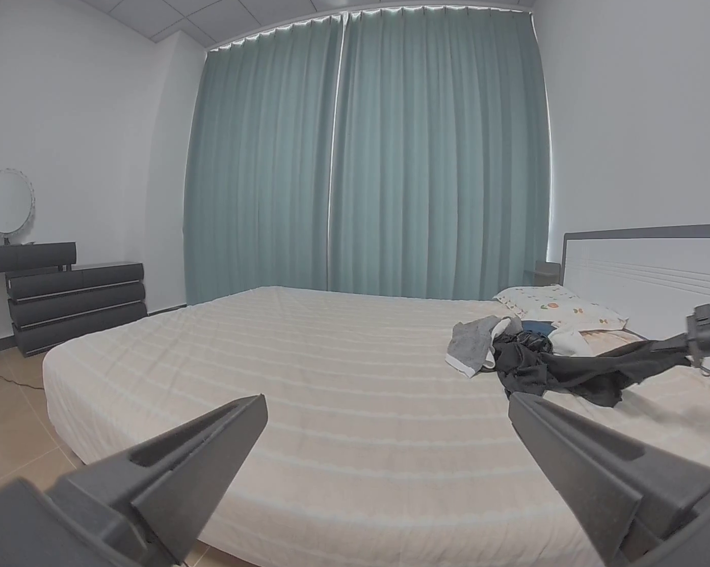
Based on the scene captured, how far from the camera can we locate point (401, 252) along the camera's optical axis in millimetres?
1970

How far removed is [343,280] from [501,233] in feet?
4.207

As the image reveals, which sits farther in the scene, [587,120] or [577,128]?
[577,128]

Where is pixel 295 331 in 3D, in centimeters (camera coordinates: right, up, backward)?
(-21.9, -17.7, -96.8)

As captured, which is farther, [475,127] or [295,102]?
[295,102]

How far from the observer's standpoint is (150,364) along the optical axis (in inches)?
24.49

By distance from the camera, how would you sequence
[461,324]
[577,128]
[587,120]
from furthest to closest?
[577,128]
[587,120]
[461,324]

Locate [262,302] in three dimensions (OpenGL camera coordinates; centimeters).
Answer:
(-50.7, -10.5, -141.9)

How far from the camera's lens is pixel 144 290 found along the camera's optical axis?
7.069 feet

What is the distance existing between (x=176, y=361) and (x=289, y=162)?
1.896 meters

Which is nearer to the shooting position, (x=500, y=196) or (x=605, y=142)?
(x=605, y=142)

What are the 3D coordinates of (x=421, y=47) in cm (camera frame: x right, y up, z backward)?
(49.5, 195.2, -164.9)

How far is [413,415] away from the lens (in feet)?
1.612

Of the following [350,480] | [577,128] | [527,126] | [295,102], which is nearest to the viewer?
[350,480]

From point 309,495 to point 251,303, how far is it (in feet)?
3.863

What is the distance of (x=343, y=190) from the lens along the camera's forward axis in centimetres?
201.6

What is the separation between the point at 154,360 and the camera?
0.646 meters

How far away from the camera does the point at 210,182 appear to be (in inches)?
92.52

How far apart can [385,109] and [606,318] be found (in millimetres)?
2022

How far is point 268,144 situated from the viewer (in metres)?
2.130

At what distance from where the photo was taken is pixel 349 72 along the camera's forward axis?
1843mm

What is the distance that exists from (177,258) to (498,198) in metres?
3.029

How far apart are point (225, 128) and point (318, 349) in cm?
250.8
